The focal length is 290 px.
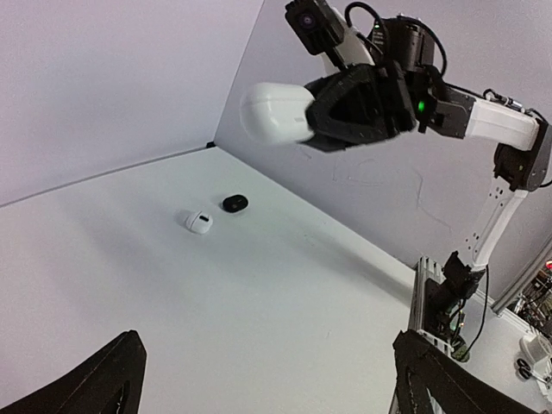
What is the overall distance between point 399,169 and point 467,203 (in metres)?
0.209

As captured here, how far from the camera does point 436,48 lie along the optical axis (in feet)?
1.840

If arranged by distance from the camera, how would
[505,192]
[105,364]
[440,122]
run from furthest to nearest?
[505,192], [440,122], [105,364]

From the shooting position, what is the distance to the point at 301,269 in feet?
1.849

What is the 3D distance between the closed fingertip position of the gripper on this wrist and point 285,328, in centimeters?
36.7

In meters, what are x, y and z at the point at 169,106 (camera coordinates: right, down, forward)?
(-0.251, -0.243, 0.693)

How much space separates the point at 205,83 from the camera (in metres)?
0.761

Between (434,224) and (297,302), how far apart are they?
0.472 metres

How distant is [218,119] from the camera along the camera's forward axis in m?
0.921

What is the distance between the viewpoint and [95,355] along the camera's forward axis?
6.7 centimetres

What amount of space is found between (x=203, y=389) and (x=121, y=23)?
0.612 m

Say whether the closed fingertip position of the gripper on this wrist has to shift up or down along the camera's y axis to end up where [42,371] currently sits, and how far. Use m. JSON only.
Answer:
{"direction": "down", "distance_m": 0.141}

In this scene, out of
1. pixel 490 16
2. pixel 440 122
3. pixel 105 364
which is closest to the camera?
pixel 105 364

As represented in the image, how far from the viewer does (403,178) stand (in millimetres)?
718

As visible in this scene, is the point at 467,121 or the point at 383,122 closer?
the point at 383,122

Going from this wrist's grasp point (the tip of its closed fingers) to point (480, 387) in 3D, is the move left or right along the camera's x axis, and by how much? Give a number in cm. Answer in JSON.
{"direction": "right", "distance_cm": 5.4}

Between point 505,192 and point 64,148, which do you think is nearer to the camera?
point 505,192

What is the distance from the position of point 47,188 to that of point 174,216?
0.936ft

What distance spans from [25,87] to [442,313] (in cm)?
92.7

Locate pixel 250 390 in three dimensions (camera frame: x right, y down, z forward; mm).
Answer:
(-22, 239, 320)

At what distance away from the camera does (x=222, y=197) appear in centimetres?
68.1

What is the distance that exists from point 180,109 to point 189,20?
0.241 m

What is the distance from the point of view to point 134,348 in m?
0.088

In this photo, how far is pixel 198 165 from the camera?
0.776m

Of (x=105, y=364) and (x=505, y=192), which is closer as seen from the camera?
(x=105, y=364)

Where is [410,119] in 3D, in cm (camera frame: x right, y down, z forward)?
(11.7, -6.8, 21.5)

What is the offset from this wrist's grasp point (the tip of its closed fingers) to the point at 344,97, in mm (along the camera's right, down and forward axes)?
(62, -137, 127)
